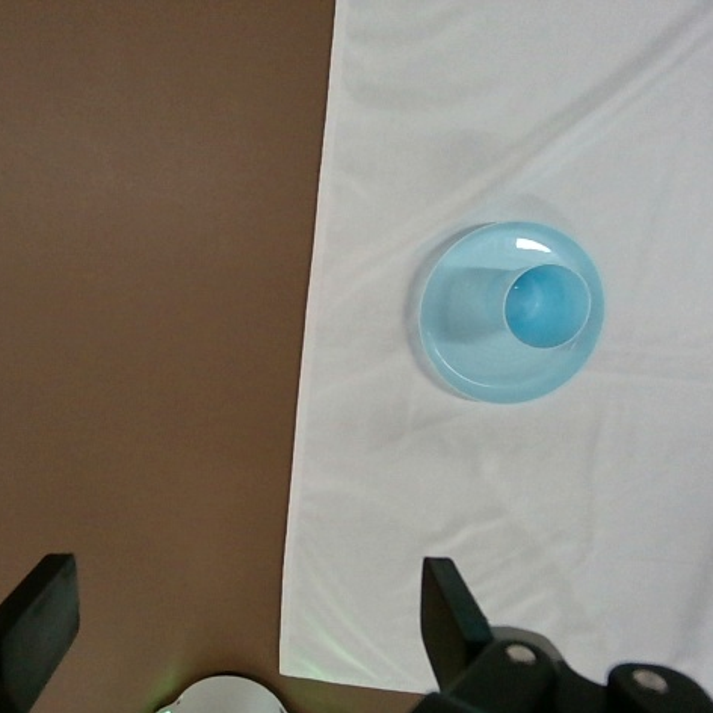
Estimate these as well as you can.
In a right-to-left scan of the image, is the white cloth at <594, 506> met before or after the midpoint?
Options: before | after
before
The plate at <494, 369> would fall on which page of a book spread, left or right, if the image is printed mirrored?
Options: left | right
left
